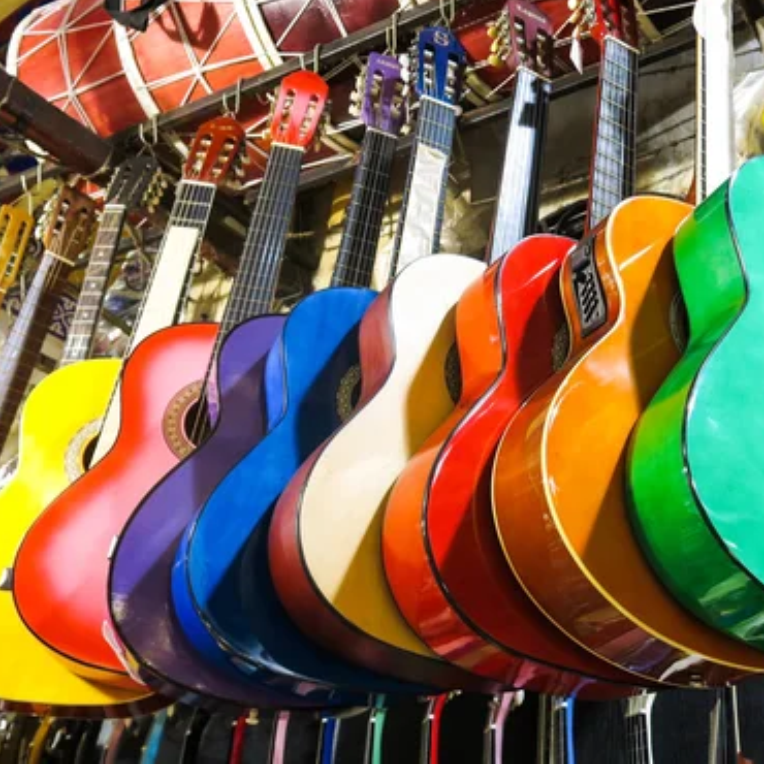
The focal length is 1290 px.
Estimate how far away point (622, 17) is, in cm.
253.8
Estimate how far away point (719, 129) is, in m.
2.17
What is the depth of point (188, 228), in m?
3.00
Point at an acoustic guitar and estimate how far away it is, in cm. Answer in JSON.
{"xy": [603, 407], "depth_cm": 155.7}
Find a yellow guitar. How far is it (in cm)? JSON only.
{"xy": [7, 521], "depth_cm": 233.8}
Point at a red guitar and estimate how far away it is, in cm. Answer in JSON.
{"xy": [463, 447], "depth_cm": 162.4}
